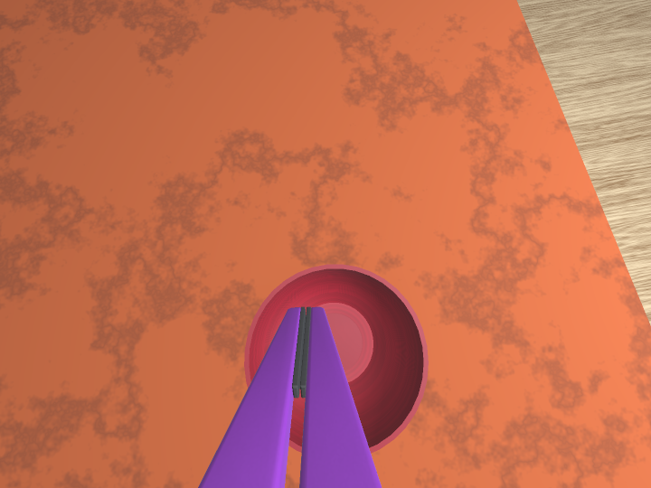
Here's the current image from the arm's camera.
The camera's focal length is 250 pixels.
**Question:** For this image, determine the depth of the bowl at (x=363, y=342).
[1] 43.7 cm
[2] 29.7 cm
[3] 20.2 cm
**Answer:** 3

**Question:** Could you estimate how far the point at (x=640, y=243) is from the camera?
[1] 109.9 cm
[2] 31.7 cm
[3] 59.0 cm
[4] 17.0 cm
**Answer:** 1

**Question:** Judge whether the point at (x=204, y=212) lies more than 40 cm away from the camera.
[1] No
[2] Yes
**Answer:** 1

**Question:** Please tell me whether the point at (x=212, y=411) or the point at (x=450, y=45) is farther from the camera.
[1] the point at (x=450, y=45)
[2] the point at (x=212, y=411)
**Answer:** 1

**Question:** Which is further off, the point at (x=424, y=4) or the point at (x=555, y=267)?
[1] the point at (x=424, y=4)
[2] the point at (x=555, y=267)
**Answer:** 1

